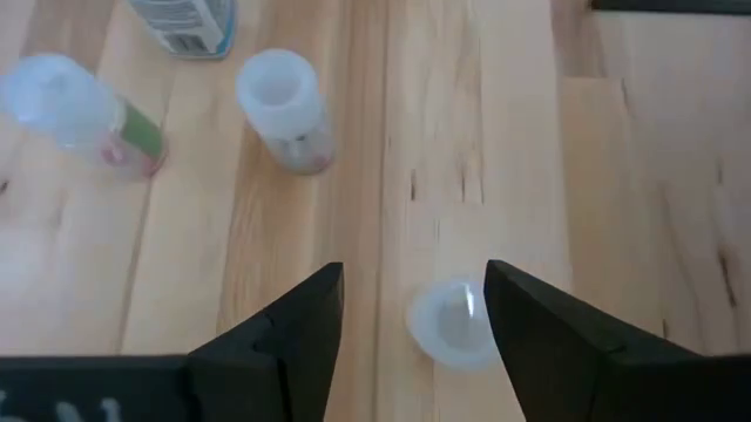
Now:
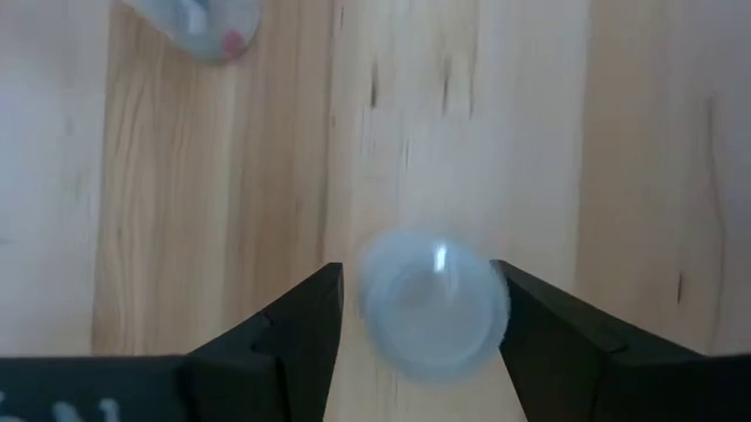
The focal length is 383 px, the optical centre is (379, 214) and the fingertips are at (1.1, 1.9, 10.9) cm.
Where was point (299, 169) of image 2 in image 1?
[362, 246]
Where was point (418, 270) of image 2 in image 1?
[446, 304]
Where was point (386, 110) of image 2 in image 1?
[422, 202]
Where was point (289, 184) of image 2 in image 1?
[354, 257]
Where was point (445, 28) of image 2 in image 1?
[460, 146]
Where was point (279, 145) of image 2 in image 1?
[348, 230]
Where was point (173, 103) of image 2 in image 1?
[276, 202]
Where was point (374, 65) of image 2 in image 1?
[413, 172]
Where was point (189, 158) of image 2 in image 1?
[286, 240]
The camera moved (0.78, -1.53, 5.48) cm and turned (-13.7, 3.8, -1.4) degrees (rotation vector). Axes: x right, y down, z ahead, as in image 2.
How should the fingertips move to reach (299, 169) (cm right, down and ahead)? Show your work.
In image 1: (362, 246)
Lens distortion: small
Without the rotation = (362, 246) rotated by (13.7, -3.8, 1.4) degrees = (336, 153)
Parallax in x = 336 - 299 = 37 px
Pixels from centre = 336 - 379 = -43 px
Depth = (focal length * move right - pixels from centre * move ahead) / parallax = (383 * 0.78 - (-43) * 5.48) / 37 = (298.74 - (-235.64)) / 37 = 534.38 / 37 = 14.4 cm
Right of the camera = (x - centre x) * depth / focal length = (299 - 379) * 14.4 / 383 = -3.0 cm
Down from the camera = (y - centre y) * depth / focal length = (169 - 214) * 14.4 / 383 = -1.7 cm
From the fingertips = (right, down, depth) - fingertips = (-3.0, -1.7, 14.4) - (1.1, 1.9, 10.9) = (-4.1, -3.6, 3.5) cm
Would the fingertips close on that exact spot? no
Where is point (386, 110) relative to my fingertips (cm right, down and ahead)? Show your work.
In image 1: (422, 202)
Lens distortion: small
Without the rotation = (422, 202) rotated by (13.7, -3.8, 1.4) degrees = (399, 109)
Parallax in x = 399 - 386 = 13 px
Pixels from centre = 399 - 379 = 20 px
Depth = (focal length * move right - pixels from centre * move ahead) / parallax = (383 * 0.78 - 20 * 5.48) / 13 = (298.74 - 109.6) / 13 = 189.14 / 13 = 14.5 cm
Right of the camera = (x - centre x) * depth / focal length = (386 - 379) * 14.5 / 383 = 0.3 cm
Down from the camera = (y - centre y) * depth / focal length = (110 - 214) * 14.5 / 383 = -3.9 cm
From the fingertips = (right, down, depth) - fingertips = (0.3, -3.9, 14.5) - (1.1, 1.9, 10.9) = (-0.8, -5.8, 3.6) cm
Would the fingertips close on that exact spot? no
